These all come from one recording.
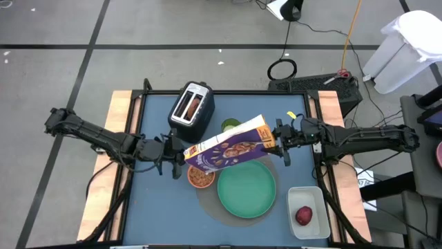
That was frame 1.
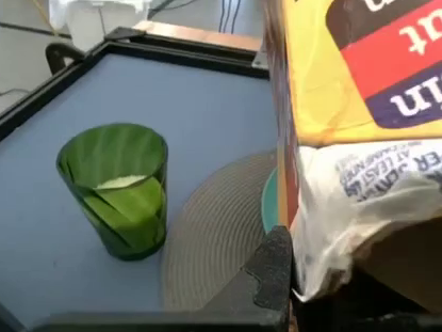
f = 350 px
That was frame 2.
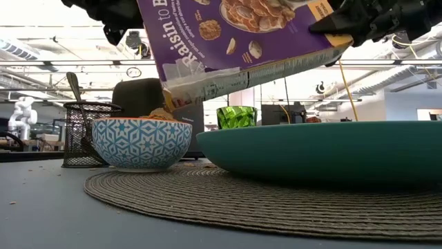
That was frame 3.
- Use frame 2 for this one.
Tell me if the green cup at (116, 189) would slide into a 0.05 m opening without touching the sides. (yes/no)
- no
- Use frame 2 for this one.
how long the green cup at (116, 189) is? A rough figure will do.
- about 0.13 m
